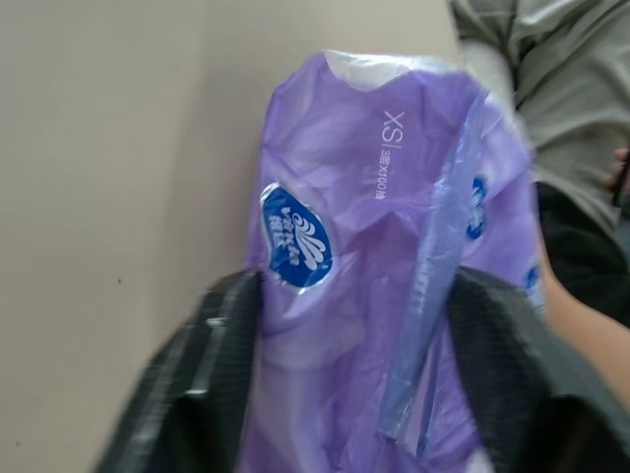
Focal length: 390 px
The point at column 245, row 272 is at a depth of 0.100 metres.
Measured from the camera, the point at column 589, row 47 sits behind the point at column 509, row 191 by 0.389 metres.
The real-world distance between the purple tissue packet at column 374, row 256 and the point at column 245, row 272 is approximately 0.035 metres.
